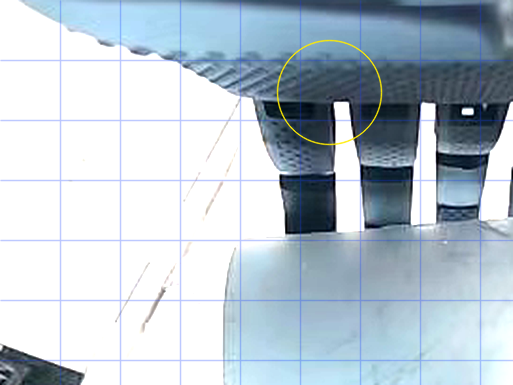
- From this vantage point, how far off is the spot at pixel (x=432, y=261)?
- 0.106 meters.
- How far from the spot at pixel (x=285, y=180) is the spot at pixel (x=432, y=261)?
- 0.043 meters.
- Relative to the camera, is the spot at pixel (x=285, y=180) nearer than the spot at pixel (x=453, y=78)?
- No.
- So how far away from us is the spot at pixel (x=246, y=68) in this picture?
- 0.075 meters.
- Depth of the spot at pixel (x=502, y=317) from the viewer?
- 0.093 meters.
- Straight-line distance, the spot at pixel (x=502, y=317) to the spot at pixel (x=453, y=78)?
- 0.046 meters.
